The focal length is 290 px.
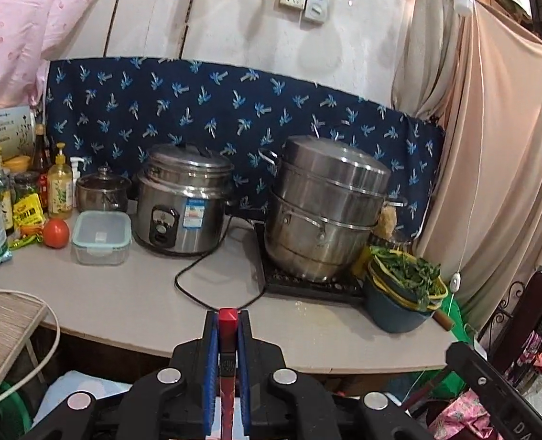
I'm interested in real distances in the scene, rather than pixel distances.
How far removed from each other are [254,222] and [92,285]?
0.637 metres

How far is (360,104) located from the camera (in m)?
0.912

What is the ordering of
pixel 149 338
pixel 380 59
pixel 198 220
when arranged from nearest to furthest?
pixel 149 338 < pixel 198 220 < pixel 380 59

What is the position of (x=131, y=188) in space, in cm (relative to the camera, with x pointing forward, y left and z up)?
(90.2, 46.3, 11.2)

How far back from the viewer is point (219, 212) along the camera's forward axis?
0.751m

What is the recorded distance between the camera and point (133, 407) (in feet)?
0.175

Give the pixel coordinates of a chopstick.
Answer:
(227, 391)

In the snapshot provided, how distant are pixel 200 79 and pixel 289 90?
11.03 inches

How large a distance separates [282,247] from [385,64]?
861 millimetres

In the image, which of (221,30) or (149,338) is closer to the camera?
(149,338)

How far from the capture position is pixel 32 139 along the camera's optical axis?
0.738 meters

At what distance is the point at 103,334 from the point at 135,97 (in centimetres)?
72.6

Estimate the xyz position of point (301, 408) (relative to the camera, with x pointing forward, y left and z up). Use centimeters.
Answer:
(6.0, -0.9, -4.4)

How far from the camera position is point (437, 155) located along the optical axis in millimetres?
969

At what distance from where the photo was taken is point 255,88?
2.791 feet

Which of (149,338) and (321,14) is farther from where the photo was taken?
(321,14)

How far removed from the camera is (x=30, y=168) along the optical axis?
0.668m

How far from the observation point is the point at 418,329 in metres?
0.716
